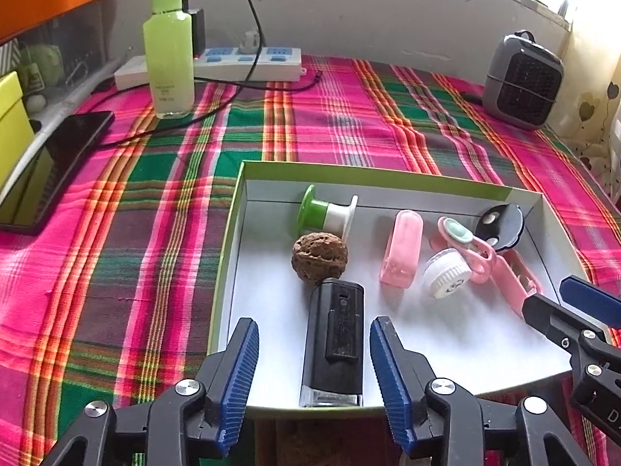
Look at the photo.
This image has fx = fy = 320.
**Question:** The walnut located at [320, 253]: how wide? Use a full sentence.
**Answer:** The real width of the walnut located at [320, 253] is roughly 3.1 centimetres.

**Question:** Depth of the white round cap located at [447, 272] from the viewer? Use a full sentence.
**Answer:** The photo places the white round cap located at [447, 272] at a depth of 17.0 centimetres.

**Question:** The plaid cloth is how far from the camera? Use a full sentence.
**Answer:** The plaid cloth has a depth from the camera of 15.6 centimetres.

